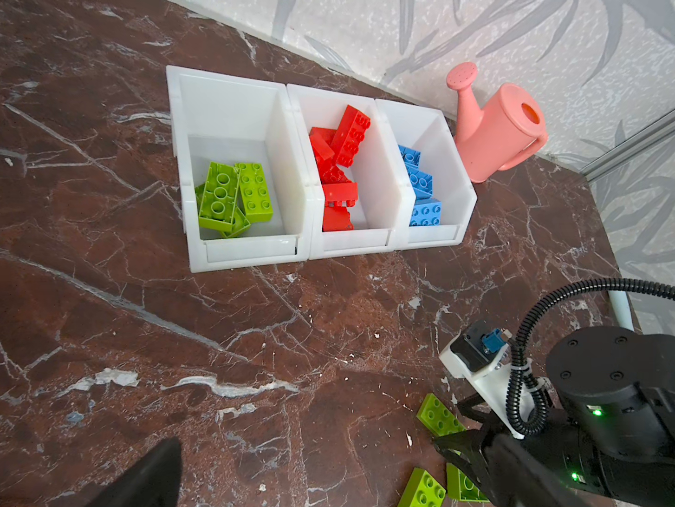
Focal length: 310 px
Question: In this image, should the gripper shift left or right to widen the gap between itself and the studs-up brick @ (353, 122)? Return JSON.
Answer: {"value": "left"}

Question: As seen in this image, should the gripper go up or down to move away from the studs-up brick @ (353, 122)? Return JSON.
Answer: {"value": "down"}

